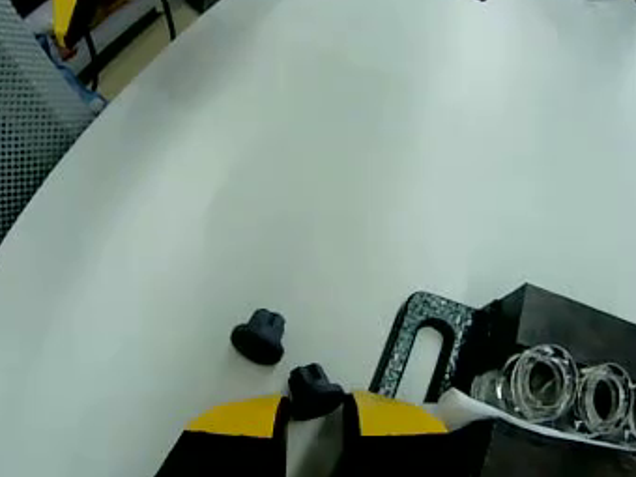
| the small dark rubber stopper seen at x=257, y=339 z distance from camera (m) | 0.125 |
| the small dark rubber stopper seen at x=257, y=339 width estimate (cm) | 1.7 |
